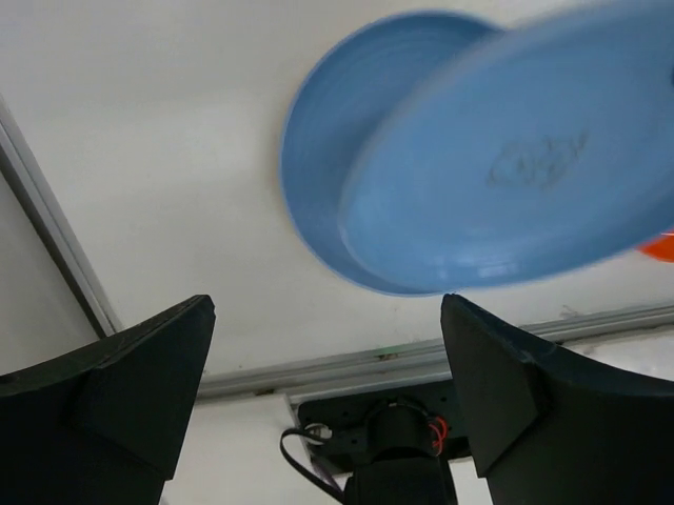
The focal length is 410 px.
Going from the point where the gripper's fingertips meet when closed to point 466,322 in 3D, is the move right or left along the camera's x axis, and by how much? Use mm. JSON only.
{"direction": "right", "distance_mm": 42}

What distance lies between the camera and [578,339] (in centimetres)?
37.8

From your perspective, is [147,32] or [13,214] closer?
[147,32]

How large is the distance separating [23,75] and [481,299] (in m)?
0.41

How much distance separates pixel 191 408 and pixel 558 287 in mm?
329

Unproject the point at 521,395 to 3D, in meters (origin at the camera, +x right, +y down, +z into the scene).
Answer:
(0.037, 0.028, 0.083)

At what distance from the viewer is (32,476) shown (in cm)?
6.5

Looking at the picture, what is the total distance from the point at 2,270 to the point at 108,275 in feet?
0.33

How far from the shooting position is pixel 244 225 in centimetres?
34.6

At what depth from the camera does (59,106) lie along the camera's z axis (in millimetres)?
312

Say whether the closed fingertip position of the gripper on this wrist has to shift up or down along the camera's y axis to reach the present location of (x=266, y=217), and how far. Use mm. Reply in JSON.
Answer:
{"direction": "up", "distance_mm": 50}

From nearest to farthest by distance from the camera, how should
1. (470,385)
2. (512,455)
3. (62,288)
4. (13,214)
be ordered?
1. (512,455)
2. (470,385)
3. (13,214)
4. (62,288)

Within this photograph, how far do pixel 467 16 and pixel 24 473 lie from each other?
29.0 cm

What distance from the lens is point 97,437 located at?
0.08 meters

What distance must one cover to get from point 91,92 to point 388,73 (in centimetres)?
22.2

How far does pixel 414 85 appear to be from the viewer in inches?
11.19

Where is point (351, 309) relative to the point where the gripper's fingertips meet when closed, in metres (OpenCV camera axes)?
(0.016, 0.030, 0.225)

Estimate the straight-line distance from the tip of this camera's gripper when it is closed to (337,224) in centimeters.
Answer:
17.7

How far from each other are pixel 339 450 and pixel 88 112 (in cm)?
39.8

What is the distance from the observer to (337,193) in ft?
1.03

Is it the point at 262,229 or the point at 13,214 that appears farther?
the point at 13,214

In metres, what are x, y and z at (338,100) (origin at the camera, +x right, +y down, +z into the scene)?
(-0.001, -0.109, 0.284)

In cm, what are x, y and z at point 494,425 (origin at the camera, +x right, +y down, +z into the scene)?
(3.7, 4.0, 9.8)

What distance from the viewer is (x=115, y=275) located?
1.220 ft

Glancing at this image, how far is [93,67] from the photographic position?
0.982 feet

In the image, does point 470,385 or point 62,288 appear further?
point 62,288

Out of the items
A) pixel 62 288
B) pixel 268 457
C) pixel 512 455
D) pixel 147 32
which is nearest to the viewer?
pixel 512 455
